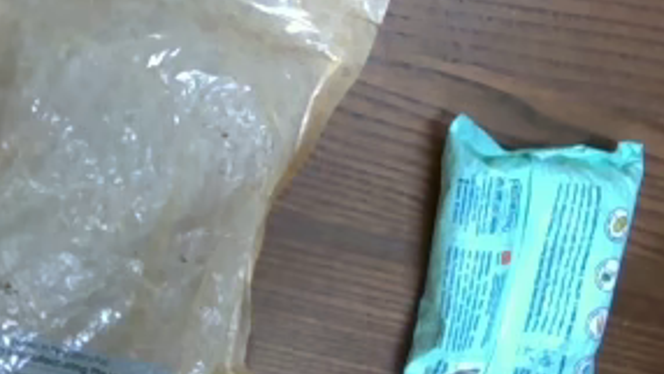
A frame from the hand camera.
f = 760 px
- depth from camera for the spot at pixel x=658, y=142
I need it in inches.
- I'd estimate 12.4 in.
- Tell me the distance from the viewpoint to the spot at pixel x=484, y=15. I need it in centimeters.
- The camera is 29.4 cm from the spot at pixel x=484, y=15.
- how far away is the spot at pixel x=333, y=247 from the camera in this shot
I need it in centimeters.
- Roughly 29.9 cm from the viewpoint.
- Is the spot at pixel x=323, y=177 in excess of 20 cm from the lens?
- yes
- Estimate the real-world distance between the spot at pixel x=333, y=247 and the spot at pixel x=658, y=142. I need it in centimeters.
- It's about 14.1 cm.
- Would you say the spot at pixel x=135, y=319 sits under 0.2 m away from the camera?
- no
